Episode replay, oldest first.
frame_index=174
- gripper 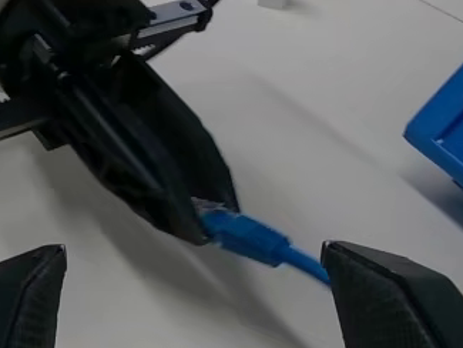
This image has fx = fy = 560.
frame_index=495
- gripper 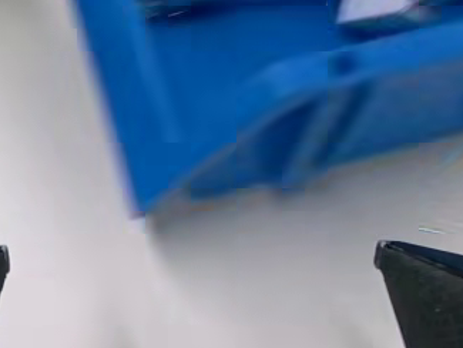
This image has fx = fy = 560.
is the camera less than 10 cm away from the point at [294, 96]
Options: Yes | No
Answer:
No
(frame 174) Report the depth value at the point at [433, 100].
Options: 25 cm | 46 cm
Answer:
25 cm
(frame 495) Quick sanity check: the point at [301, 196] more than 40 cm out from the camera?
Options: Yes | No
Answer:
No
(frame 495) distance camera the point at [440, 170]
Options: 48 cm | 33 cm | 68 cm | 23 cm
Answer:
23 cm
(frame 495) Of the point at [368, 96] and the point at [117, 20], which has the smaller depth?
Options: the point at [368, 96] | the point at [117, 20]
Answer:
the point at [368, 96]
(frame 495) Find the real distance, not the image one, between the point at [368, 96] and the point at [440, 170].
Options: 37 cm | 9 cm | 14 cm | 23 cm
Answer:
9 cm
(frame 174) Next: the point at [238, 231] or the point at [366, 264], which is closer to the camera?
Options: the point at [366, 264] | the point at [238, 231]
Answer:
the point at [366, 264]
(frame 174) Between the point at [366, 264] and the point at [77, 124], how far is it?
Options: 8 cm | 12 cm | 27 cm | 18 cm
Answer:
12 cm
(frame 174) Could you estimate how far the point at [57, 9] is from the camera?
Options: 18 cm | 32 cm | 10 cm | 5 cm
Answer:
18 cm
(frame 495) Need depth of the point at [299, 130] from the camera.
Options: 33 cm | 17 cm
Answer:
17 cm
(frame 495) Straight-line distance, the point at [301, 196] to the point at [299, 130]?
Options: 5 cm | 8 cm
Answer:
5 cm
